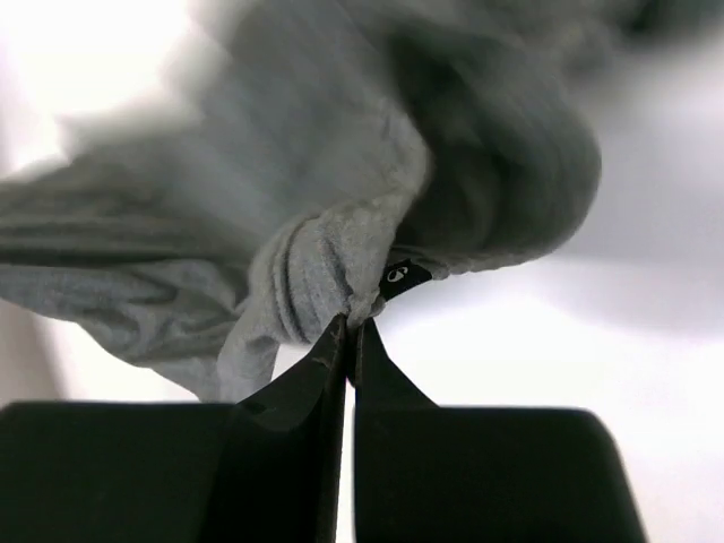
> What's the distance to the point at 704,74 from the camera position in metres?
Looking through the camera, the point at 704,74 is about 0.20 m away.
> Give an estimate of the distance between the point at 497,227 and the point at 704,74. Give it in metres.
Between the point at 497,227 and the point at 704,74, the distance is 0.12 m.
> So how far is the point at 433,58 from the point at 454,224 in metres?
In the real scene, the point at 433,58 and the point at 454,224 are separated by 0.08 m, point to point.
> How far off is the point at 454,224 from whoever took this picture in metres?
Looking through the camera, the point at 454,224 is about 0.21 m away.
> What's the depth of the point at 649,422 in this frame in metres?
Looking through the camera, the point at 649,422 is about 0.26 m away.
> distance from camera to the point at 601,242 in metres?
Measured from the camera, the point at 601,242 is 0.24 m away.
